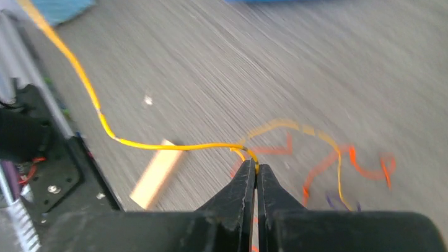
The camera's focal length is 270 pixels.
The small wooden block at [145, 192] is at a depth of 0.289 metres.
